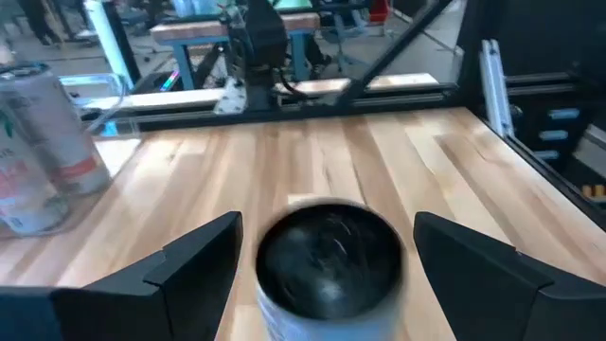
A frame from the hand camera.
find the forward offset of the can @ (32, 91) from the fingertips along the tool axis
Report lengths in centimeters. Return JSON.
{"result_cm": 23.4}
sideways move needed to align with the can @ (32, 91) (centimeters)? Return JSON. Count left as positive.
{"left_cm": 30.0}
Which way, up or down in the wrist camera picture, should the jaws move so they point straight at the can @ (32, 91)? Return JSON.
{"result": "up"}
